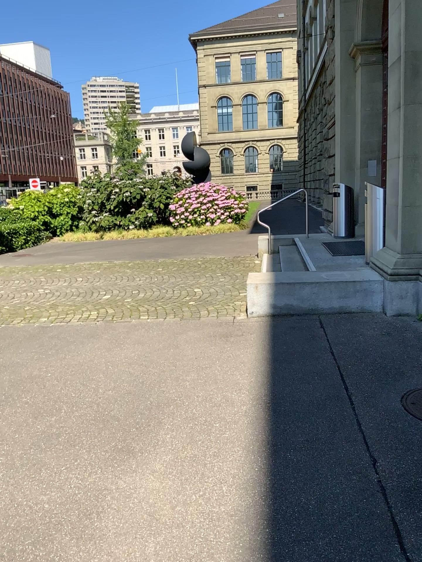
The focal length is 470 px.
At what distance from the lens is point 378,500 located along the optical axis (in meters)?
2.22

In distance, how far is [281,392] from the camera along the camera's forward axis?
3.42 metres

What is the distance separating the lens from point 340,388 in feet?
11.2

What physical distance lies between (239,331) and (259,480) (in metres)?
2.53

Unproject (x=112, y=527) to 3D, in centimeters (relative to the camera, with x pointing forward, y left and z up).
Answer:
(217, 45, -117)

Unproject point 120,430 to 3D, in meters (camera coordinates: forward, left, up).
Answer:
(3.05, 0.58, -1.01)

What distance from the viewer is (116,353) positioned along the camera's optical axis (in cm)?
444

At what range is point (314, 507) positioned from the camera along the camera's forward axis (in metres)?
2.21

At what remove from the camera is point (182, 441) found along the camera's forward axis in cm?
289

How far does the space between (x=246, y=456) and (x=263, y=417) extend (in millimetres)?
463

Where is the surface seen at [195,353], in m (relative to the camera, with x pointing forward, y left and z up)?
(4.36, 0.13, -0.73)

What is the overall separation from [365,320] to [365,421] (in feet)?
7.01

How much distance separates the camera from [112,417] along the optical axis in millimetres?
3221

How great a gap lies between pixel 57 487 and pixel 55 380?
4.93 feet

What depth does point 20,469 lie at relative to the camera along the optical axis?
2656 millimetres

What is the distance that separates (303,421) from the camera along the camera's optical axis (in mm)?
3000

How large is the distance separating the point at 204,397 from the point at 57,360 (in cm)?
162
